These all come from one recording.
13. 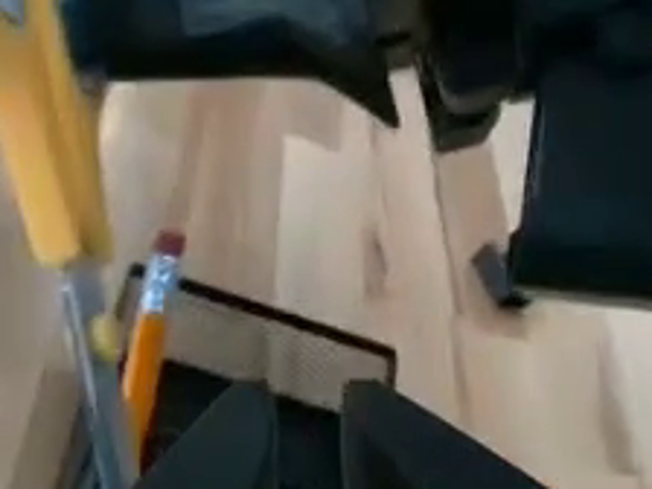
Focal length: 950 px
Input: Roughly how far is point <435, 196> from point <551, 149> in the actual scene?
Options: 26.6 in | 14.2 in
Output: 14.2 in
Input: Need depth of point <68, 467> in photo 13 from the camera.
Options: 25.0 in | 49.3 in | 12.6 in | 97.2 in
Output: 12.6 in
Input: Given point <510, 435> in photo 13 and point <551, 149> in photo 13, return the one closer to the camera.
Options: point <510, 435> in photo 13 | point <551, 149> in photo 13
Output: point <551, 149> in photo 13
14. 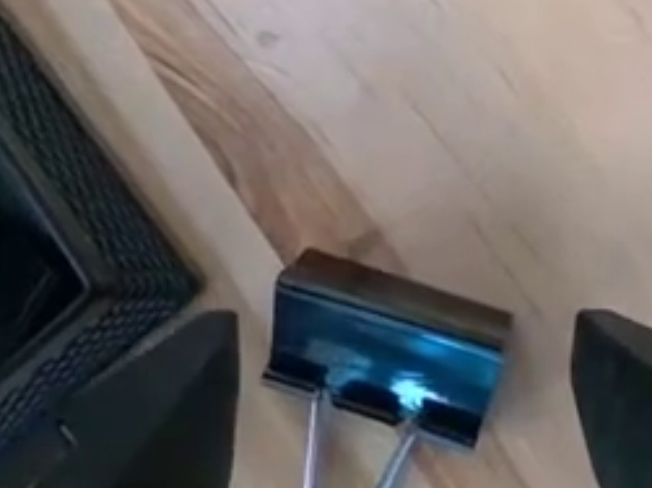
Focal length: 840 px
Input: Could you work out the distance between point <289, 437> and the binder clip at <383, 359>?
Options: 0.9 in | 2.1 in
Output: 0.9 in
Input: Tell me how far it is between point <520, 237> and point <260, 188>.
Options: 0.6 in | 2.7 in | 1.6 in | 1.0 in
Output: 1.6 in
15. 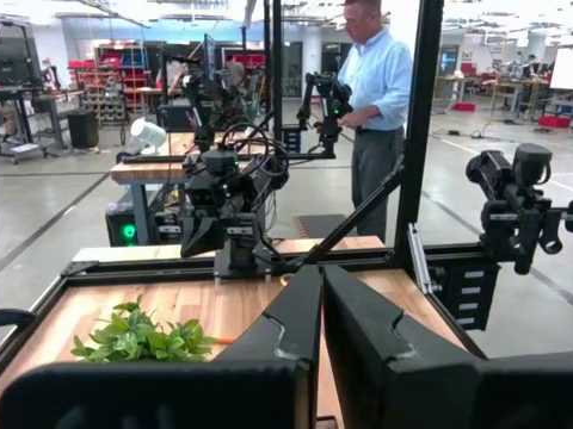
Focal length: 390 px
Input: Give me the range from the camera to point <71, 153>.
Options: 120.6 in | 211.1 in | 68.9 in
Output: 211.1 in
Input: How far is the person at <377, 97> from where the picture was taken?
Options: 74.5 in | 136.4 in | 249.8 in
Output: 74.5 in
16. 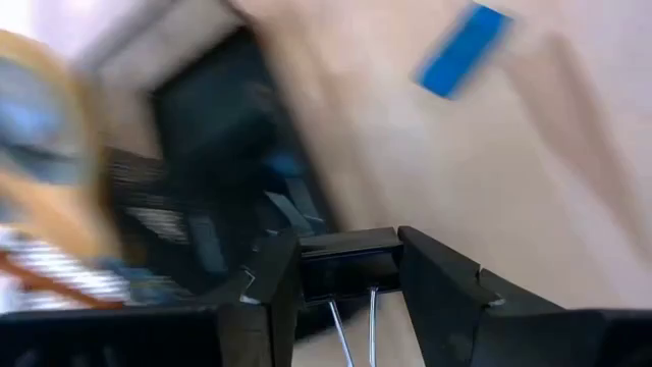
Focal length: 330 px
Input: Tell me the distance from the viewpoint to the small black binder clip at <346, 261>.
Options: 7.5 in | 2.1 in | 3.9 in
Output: 3.9 in
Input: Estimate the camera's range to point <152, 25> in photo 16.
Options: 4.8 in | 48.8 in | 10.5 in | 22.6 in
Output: 10.5 in
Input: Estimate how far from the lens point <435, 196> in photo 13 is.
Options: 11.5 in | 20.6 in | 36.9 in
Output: 20.6 in
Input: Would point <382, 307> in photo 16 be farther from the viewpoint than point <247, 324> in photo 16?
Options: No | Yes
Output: Yes
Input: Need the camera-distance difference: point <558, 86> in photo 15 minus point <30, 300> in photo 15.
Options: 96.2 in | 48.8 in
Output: 96.2 in
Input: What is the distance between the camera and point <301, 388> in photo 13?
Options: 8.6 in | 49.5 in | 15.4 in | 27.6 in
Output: 15.4 in
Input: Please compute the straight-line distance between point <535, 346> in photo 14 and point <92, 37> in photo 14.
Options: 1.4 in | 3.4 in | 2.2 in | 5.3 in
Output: 3.4 in
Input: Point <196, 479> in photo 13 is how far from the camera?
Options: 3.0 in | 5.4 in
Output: 3.0 in
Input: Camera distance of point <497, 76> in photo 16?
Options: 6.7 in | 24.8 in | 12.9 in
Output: 6.7 in
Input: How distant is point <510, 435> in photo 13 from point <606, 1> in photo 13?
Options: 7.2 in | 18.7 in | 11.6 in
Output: 11.6 in
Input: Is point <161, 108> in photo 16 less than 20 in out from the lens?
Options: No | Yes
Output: Yes
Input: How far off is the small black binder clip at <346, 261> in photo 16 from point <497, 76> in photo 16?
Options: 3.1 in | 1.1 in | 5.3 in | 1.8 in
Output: 5.3 in
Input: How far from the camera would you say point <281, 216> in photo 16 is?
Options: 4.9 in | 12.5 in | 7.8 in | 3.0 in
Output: 7.8 in
